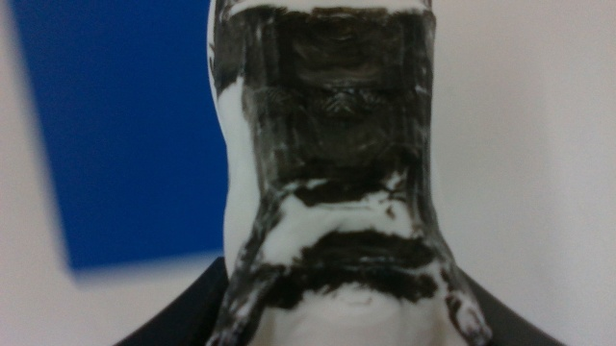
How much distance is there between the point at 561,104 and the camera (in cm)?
22.1

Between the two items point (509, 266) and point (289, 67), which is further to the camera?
point (509, 266)

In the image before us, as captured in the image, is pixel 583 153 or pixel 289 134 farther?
pixel 583 153

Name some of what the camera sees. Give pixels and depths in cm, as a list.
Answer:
- shoe [331,164]: 7.7 cm
- mat [115,125]: 18.5 cm

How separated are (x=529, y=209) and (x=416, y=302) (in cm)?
17.8

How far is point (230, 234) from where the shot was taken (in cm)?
8.9

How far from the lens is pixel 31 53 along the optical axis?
17.7 cm

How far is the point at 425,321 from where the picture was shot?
7.5cm

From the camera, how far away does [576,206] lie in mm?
228

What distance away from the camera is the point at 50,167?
184 mm

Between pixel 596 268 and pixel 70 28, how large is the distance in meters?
0.28

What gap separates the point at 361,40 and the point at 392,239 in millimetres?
38

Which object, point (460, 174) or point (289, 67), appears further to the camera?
point (460, 174)

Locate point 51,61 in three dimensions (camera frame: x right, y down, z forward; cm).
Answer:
(-10.5, -4.5, 17.9)

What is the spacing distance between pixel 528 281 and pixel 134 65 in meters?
0.22

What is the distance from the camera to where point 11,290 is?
19.1 centimetres

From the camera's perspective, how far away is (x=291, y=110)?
0.259 ft

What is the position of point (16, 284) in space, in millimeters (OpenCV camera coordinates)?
(-127, 49, 190)
